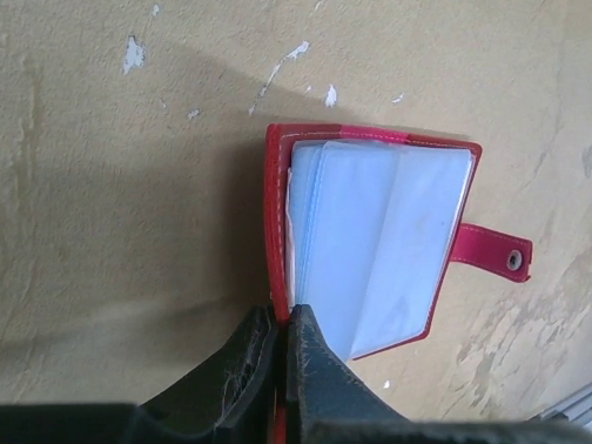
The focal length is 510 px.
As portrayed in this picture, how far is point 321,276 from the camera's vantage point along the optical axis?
17.3cm

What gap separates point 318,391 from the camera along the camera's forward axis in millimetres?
83

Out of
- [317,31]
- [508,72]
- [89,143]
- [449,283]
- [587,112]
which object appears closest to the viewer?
[89,143]

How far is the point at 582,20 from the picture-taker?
279 mm

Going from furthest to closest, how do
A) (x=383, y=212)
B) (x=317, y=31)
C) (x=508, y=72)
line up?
(x=508, y=72), (x=383, y=212), (x=317, y=31)

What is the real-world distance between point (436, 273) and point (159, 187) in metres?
0.141

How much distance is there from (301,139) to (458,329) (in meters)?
0.199

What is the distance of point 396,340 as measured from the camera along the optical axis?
230 millimetres

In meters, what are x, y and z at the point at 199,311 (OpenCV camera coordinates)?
(-0.032, 0.030, 0.168)

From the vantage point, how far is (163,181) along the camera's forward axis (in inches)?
5.67

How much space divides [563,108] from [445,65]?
13.3 cm

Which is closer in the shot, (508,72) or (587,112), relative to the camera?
(508,72)

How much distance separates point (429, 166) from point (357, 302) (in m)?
0.060

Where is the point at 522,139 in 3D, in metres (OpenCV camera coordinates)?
(0.126, -0.046, 0.278)

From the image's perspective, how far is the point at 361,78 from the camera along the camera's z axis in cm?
18.1

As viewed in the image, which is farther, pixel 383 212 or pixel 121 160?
pixel 383 212

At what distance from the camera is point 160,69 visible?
0.133 metres

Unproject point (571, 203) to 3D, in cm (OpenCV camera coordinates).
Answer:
(20.1, -1.3, 36.0)

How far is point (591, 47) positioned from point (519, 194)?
99 millimetres

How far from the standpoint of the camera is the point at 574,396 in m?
0.574

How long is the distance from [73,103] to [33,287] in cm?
4.7

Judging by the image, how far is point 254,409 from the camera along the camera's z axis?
74 millimetres

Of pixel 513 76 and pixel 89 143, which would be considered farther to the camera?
pixel 513 76
